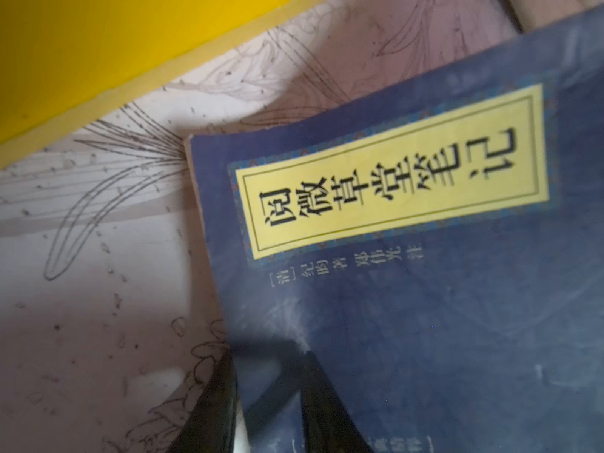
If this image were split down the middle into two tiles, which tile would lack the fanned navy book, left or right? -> left
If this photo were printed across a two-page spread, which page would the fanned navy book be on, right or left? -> right
